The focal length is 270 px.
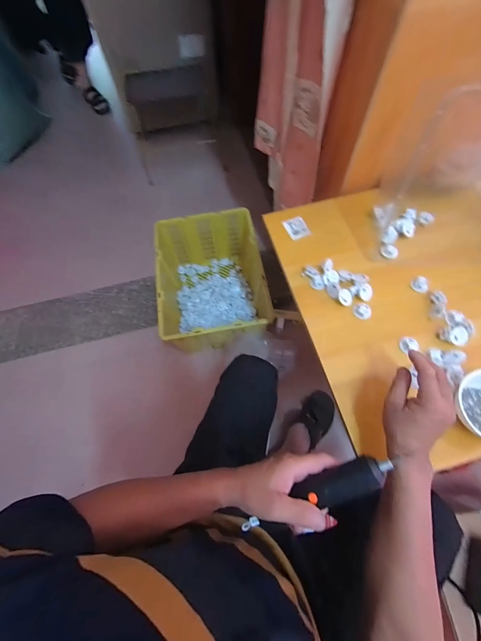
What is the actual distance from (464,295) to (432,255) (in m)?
0.123

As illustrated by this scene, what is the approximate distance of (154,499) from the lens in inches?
14.69

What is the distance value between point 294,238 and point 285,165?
0.983 feet

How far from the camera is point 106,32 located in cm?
116.8

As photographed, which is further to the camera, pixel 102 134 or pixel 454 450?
pixel 102 134

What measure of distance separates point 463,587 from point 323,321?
62.1 centimetres

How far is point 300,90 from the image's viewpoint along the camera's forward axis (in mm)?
621

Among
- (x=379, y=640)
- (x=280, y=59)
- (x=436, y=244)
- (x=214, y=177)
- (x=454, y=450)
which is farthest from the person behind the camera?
(x=214, y=177)

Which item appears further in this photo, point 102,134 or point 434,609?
point 102,134

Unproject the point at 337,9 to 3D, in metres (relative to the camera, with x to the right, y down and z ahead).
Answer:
(0.160, -0.514, 0.450)

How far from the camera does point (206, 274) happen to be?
3.872 ft

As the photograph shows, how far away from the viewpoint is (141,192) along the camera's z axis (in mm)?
2138

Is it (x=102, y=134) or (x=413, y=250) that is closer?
(x=413, y=250)

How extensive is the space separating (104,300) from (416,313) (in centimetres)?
108.3

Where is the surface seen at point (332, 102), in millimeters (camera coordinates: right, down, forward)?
(213, -504, 630)

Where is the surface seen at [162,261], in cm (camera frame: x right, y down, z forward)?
(-27.0, -20.3, 94.1)

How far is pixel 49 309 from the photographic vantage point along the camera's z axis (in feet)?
3.665

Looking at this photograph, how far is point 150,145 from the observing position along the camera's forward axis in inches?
59.28

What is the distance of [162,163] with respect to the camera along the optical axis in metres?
1.559

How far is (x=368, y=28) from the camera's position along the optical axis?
0.524 m

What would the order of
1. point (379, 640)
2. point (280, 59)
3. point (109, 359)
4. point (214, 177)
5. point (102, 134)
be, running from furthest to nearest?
1. point (102, 134)
2. point (214, 177)
3. point (109, 359)
4. point (280, 59)
5. point (379, 640)

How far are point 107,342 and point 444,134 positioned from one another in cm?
118.4

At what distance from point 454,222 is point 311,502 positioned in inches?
27.93
